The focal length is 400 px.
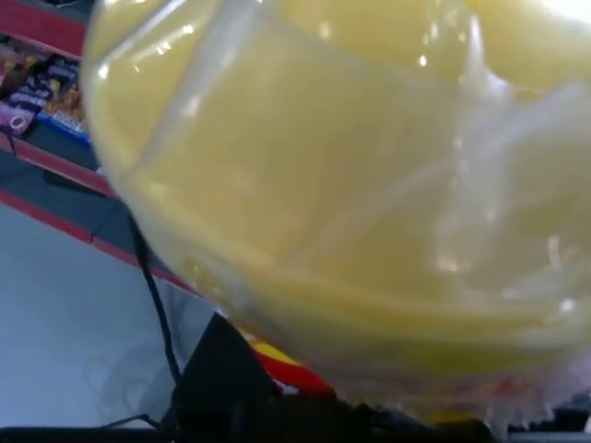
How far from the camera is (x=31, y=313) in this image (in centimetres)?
126.9

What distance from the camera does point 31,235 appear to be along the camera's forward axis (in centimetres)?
138.1

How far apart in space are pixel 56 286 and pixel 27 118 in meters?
0.579

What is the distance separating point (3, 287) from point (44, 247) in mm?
159

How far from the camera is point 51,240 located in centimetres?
136.3

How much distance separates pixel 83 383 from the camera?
3.821 feet

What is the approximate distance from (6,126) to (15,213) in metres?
0.609

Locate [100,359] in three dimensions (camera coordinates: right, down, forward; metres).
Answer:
(-0.545, 0.391, 1.188)

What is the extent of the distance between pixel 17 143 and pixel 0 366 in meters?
0.687

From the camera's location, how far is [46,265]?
1.330 metres

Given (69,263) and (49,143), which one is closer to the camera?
(49,143)

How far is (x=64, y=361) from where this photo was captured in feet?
3.930

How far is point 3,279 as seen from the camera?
1.327 m

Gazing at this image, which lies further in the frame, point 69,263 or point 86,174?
point 69,263

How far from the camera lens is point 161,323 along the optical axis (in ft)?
3.979

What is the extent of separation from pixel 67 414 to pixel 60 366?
13.2 cm

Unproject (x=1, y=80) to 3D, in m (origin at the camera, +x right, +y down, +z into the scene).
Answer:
(-0.659, -0.319, 0.969)

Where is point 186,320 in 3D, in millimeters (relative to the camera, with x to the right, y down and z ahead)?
(-309, 287, 1201)

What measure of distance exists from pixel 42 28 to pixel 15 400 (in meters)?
1.112

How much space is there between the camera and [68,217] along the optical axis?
128.2 cm
